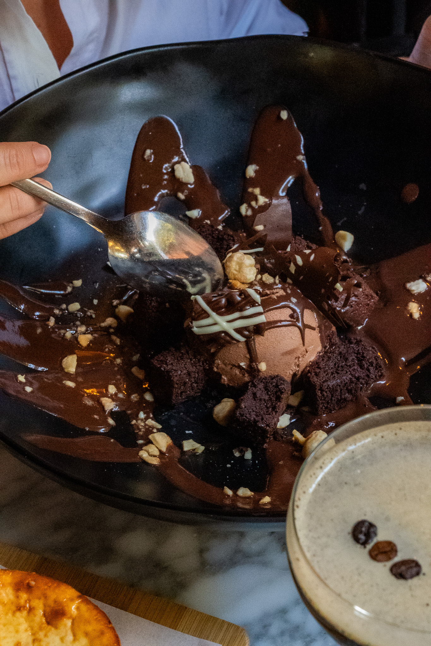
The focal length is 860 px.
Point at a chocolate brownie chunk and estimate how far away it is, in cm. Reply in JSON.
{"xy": [341, 374], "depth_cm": 39.3}
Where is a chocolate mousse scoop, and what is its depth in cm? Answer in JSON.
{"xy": [256, 332], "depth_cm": 40.0}
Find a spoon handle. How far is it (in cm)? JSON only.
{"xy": [61, 203], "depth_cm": 38.7}
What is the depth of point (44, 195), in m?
0.382
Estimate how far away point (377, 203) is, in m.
0.440
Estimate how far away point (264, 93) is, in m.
0.442
